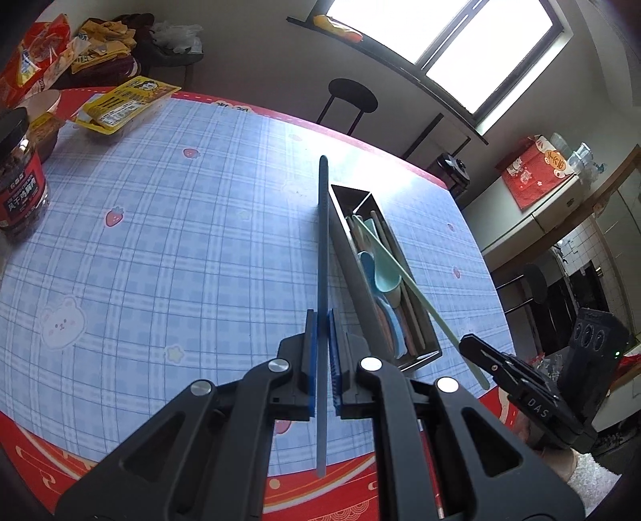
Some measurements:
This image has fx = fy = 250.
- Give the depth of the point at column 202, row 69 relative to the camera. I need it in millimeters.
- 812 mm
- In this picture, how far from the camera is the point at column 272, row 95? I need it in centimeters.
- 102.9 cm
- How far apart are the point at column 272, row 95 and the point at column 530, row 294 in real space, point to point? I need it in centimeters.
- 365.5 cm
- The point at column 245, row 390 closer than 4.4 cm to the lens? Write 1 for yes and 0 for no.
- 0
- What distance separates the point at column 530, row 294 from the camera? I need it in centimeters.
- 242.8 cm
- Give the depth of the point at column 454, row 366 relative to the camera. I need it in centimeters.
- 34.0 cm
